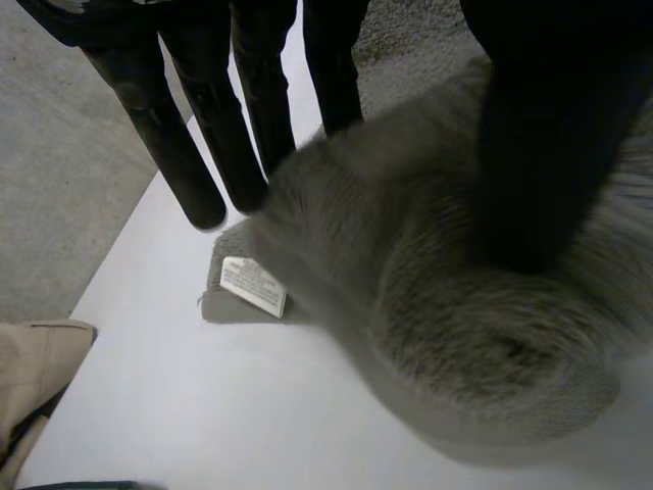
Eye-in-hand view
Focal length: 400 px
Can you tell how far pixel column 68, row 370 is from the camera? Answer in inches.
15.4 inches
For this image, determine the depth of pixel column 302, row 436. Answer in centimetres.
16.7 centimetres
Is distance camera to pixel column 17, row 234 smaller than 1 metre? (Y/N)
Y
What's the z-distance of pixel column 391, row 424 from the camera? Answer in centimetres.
14.3 centimetres
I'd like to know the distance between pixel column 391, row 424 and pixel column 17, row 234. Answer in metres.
0.544 metres
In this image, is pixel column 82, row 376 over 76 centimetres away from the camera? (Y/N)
N
